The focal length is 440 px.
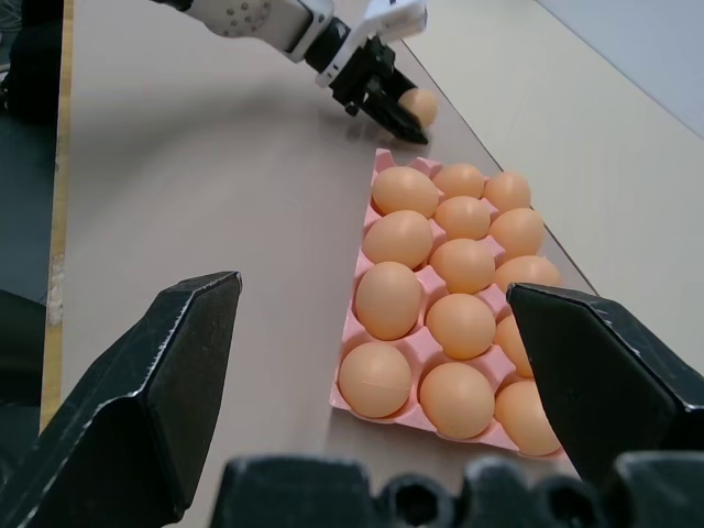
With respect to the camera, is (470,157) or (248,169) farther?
(470,157)

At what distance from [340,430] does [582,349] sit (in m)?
0.188

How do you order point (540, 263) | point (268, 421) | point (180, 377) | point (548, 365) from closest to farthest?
point (180, 377), point (548, 365), point (268, 421), point (540, 263)

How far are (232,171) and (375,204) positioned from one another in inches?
4.94

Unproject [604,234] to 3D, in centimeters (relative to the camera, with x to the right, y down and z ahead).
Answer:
(24.6, -2.6, 41.1)

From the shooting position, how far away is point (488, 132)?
487mm

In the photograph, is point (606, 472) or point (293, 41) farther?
point (293, 41)

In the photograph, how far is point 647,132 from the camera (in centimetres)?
57.4

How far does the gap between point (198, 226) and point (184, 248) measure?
23 mm

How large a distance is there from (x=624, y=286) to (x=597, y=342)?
358 mm

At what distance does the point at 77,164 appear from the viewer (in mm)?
331

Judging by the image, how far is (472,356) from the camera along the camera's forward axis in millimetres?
249

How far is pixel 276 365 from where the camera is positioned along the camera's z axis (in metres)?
0.258

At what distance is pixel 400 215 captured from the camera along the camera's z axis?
0.287m

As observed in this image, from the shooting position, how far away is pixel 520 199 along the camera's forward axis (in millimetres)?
351

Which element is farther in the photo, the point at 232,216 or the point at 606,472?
the point at 232,216

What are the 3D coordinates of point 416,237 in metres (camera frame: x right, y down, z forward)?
(0.045, -0.016, 0.279)

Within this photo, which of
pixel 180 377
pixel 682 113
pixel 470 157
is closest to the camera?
pixel 180 377

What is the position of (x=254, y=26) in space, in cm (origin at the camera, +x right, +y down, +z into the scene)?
(-7.6, -19.6, 35.9)

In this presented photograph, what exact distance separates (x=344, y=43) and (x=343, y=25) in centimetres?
2.4

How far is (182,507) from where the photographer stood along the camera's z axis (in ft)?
0.220

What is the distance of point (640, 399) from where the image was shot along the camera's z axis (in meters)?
0.062
